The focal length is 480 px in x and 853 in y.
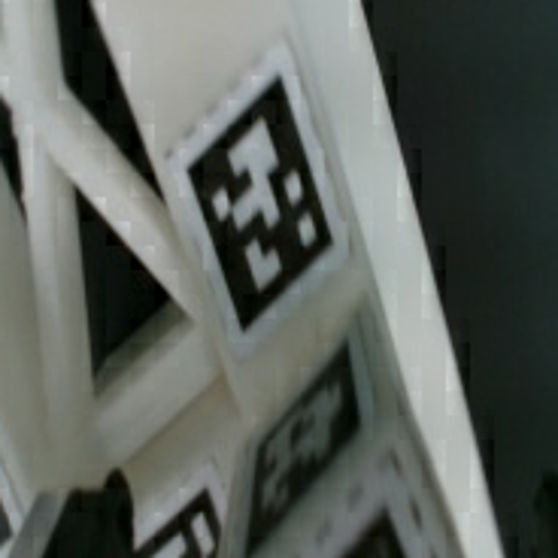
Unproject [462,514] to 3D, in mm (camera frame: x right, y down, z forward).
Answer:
(67, 49, 174)

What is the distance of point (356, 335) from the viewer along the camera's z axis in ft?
0.260

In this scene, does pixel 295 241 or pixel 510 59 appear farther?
pixel 510 59

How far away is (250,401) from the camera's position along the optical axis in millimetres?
93

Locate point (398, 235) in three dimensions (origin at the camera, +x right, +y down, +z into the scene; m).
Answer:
(0.040, -0.008, 0.157)

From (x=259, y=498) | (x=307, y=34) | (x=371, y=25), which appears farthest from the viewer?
(x=371, y=25)

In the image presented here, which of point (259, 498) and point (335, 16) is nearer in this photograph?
point (259, 498)

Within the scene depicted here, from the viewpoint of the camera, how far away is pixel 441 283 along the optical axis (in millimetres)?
192

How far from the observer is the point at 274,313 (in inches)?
3.57

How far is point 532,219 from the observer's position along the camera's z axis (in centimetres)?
18.8

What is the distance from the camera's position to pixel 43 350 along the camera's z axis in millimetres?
101

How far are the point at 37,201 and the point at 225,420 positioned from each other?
4.4 centimetres

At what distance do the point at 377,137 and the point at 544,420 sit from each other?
0.374 ft

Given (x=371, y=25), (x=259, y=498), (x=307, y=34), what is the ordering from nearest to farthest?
(x=259, y=498) < (x=307, y=34) < (x=371, y=25)

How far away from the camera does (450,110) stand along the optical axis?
0.181 m

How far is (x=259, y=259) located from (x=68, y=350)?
0.044 meters

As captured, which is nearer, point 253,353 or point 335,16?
point 253,353

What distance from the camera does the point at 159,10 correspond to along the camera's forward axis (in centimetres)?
8.4

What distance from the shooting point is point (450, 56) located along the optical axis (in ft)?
0.583

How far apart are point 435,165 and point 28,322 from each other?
14.2 cm

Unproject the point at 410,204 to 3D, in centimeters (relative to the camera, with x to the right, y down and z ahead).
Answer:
(4.4, -1.4, 15.6)

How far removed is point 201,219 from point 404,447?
0.045m
